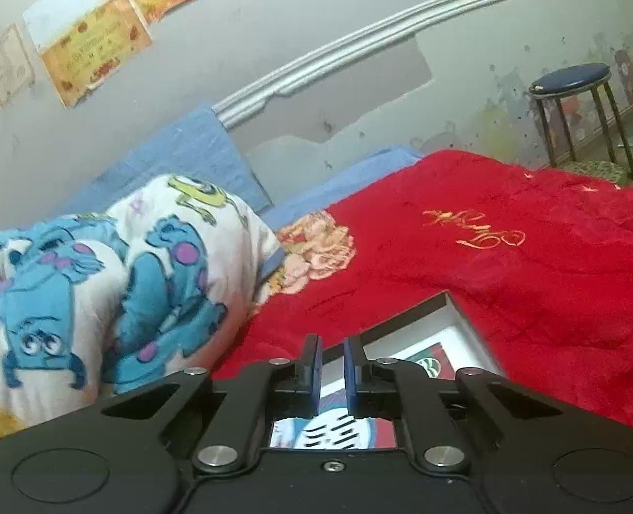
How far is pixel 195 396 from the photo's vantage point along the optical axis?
0.080 m

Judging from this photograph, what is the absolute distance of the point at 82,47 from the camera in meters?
0.986

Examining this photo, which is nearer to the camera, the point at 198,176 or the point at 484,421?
the point at 484,421

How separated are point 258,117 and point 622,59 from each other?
1.810 metres

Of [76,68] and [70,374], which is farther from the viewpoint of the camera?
[76,68]

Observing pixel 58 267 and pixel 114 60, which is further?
pixel 114 60

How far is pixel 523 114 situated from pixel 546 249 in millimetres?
1240

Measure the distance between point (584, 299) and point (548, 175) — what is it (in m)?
0.298

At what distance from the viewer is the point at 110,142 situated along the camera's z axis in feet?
3.673

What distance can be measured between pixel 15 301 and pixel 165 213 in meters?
0.263

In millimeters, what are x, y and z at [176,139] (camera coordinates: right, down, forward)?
(-454, -376, 1150)

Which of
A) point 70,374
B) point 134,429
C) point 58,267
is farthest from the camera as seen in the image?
point 58,267

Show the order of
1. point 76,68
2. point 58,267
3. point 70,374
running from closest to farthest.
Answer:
point 70,374 < point 58,267 < point 76,68

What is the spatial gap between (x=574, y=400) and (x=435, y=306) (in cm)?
16.1

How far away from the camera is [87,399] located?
0.392 metres

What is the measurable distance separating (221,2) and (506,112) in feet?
3.649

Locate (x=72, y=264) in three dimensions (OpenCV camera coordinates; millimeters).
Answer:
(-354, 13, 477)

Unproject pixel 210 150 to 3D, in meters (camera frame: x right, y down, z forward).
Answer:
(-0.342, -0.340, 1.175)

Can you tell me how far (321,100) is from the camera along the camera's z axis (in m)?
1.190

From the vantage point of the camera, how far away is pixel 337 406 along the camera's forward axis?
33.7cm

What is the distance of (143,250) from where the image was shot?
511 mm

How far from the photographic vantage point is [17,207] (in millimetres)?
1117

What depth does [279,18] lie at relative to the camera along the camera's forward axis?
1.082 m
